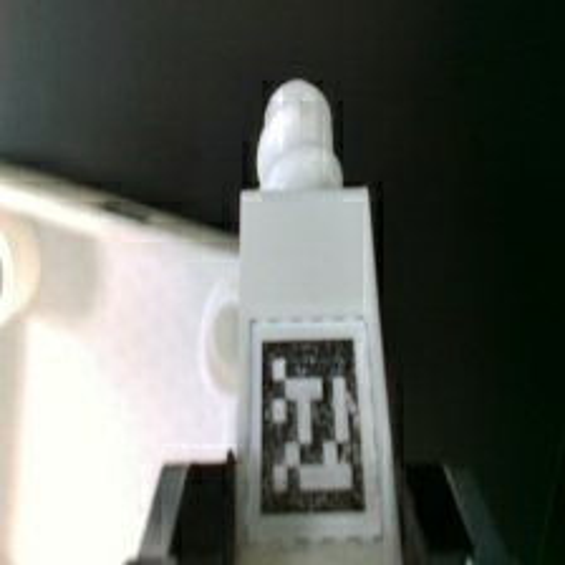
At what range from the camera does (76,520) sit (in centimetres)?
21.0

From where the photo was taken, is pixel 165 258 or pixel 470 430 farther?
pixel 470 430

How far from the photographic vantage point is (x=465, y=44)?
0.680 ft

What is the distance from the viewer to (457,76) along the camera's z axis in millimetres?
209

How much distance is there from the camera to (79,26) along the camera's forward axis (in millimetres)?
192

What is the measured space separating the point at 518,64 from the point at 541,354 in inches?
3.63

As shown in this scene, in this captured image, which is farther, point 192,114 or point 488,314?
point 488,314

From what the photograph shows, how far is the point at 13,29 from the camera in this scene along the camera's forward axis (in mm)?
190

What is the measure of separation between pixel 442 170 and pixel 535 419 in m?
0.101

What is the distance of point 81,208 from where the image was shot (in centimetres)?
18.9

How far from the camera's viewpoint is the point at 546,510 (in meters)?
0.237

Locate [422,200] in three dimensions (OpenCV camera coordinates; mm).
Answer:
(73, -23, 213)

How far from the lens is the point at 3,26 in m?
0.190

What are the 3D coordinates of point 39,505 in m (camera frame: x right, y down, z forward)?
(-0.129, 0.067, 0.209)

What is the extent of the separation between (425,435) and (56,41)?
22.3 cm

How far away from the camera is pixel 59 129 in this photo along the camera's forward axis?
0.195m

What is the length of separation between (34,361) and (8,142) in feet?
0.204

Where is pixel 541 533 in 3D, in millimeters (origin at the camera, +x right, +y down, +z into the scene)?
(152, 86, 238)

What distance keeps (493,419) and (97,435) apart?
21.7 cm

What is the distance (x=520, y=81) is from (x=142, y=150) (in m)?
0.197

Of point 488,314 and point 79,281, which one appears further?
point 488,314
